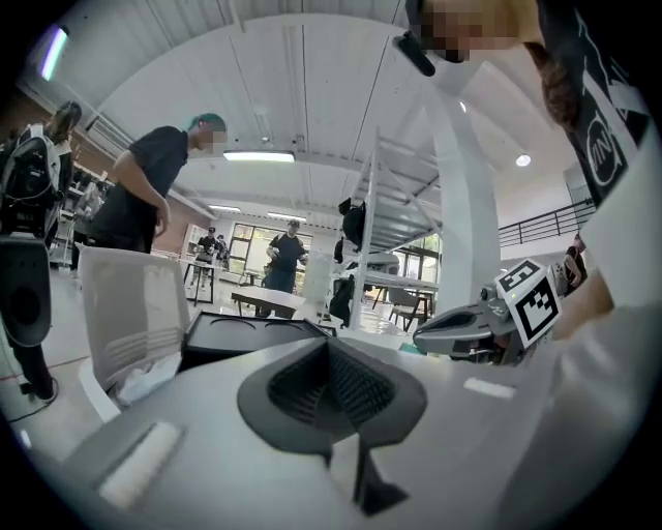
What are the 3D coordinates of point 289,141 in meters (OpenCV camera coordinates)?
(-0.615, -1.959, 2.117)

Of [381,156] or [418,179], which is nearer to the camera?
[381,156]

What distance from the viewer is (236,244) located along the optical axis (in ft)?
15.391

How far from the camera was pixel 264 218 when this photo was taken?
476.9cm

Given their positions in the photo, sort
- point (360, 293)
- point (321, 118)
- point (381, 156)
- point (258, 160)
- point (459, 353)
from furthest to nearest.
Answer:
point (258, 160) > point (321, 118) > point (381, 156) > point (360, 293) > point (459, 353)

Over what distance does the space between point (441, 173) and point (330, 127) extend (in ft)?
5.828

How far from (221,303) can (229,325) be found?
349.2 centimetres

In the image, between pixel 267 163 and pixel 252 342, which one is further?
pixel 267 163

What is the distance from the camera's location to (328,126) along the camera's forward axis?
1.773 metres

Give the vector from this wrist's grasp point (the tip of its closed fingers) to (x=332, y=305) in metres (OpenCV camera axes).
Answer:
(0.020, 0.179, 0.700)

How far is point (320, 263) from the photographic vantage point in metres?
5.321

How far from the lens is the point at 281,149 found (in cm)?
231.4

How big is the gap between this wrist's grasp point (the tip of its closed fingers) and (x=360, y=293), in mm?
660

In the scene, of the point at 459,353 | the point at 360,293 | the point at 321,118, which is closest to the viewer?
the point at 459,353

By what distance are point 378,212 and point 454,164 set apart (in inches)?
22.79

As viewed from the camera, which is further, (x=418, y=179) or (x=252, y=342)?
(x=418, y=179)

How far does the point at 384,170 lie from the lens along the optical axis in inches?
32.65

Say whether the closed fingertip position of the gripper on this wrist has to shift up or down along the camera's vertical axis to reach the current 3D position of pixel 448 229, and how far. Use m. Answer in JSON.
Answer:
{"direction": "up", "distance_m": 0.237}

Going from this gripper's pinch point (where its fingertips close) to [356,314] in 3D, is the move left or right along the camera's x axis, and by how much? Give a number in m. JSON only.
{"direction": "right", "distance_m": 0.134}

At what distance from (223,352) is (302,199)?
14.447 ft

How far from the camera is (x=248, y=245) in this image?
4.738 metres

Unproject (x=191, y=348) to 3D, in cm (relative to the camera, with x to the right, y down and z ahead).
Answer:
(-17.6, 11.3, 15.0)

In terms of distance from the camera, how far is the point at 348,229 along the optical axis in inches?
32.44

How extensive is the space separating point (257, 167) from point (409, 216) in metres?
3.287

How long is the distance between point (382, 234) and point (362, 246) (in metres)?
0.772

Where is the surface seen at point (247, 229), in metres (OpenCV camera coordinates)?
(-2.612, -1.086, 4.756)

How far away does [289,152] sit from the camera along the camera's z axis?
1.958m
